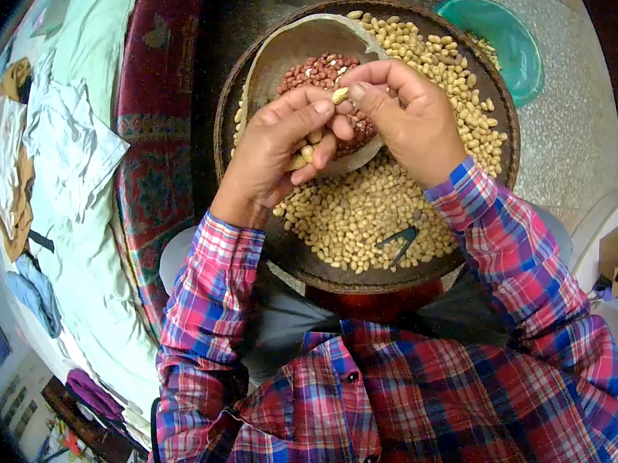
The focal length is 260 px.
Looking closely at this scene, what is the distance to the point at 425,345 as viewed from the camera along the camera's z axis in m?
0.256

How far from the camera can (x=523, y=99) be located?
1.047 ft

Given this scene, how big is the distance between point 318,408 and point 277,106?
0.279m

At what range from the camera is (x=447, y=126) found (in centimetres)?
16.4

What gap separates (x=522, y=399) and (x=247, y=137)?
0.329 m

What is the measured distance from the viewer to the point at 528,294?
0.582ft

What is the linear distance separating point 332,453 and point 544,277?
0.248 meters

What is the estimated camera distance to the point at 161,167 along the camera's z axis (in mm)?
354

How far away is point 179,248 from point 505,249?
1.240 ft

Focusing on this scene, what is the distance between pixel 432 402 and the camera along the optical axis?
0.562 ft

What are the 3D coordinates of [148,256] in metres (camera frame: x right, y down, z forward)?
(-0.242, 0.037, 0.332)

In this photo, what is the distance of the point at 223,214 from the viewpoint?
226 mm

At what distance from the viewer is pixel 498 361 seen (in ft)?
0.578

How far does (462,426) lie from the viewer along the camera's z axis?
0.445 ft

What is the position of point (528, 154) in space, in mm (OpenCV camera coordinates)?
(654, -240, 553)

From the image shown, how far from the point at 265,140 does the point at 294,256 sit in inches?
10.83

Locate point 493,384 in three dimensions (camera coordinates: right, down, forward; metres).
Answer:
(0.163, 0.145, 0.163)
